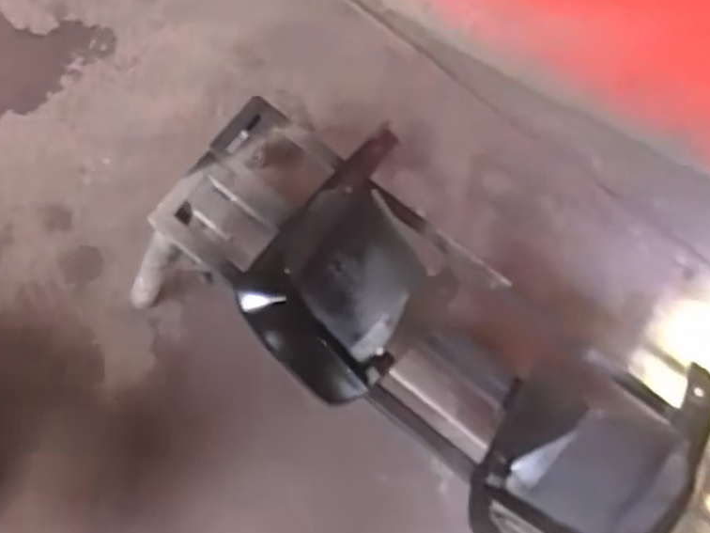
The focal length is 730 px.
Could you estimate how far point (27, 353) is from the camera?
4.170 ft

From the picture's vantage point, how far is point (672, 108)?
1547 millimetres

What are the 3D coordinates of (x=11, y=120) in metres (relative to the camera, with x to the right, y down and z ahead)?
(-0.707, -0.293, 1.381)

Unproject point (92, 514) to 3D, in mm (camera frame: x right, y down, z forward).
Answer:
(-447, 410, 1256)

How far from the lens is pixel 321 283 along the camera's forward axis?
1032mm

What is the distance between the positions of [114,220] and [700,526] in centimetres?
100.4

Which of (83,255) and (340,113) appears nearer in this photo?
(83,255)

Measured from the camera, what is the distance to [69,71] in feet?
4.648

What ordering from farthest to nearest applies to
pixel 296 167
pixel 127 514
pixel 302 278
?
pixel 296 167, pixel 127 514, pixel 302 278

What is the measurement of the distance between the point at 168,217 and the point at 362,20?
759 millimetres

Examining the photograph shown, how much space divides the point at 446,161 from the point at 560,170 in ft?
0.702

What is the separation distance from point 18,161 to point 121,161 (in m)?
0.208

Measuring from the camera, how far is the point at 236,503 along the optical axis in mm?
1315

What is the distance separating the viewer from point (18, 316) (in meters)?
1.272

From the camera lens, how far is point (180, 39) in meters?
1.484

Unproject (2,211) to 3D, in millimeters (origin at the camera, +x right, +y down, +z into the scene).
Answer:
(-665, -96, 1285)

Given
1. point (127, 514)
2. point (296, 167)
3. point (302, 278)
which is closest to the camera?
point (302, 278)

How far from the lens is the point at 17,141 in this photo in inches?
53.86

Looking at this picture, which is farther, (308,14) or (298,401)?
(308,14)

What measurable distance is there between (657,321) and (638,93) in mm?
438

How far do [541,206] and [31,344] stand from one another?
3.274 ft

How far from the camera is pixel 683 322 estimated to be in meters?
1.566
